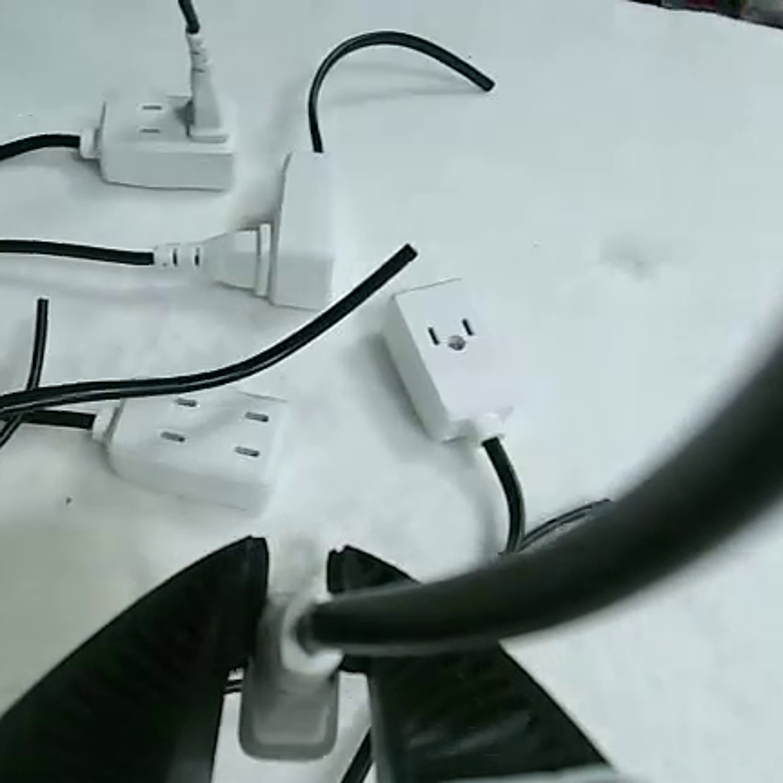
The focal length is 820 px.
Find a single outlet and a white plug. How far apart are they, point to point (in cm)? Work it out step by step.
Single outlet: at (451, 353), depth: about 25.8 cm
White plug: at (289, 702), depth: about 12.0 cm
Difference across the image: about 7.8 cm
Depth difference = 25.8 - 12.0 = 13.8 cm
Distance = sqrt(difference across the image^2 + depth difference^2) = sqrt(7.8^2 + 13.8^2) = 15.9 cm
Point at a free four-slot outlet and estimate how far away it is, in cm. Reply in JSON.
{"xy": [195, 447], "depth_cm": 23.3}
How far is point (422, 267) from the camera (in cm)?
30.1
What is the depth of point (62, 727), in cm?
8.8
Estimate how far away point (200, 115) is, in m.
0.290
